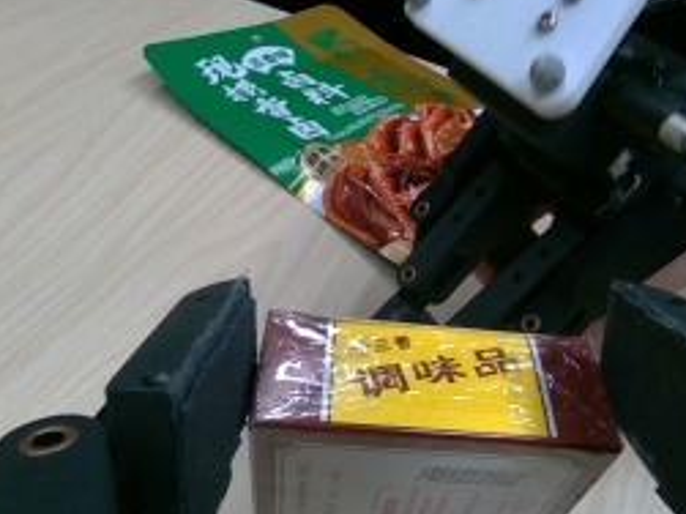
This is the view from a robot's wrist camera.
Measure how much further back pixel (53, 181) is relative to pixel (329, 370). -> 220 mm
The box at (414, 501) — depth? -> 91 mm
Pixel (479, 501) — depth? -> 90 mm
Next, the distance between the box at (414, 501) and pixel (83, 91). -> 344 mm
Find out if pixel (83, 91) is farther than 800 mm from the camera
Answer yes or no. -> no
how about pixel (616, 252), is it farther than 70 mm from the camera
Answer yes or no. -> yes
